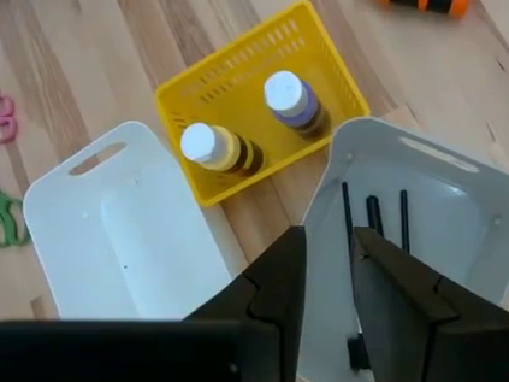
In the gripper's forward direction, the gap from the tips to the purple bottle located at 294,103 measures 6 in.
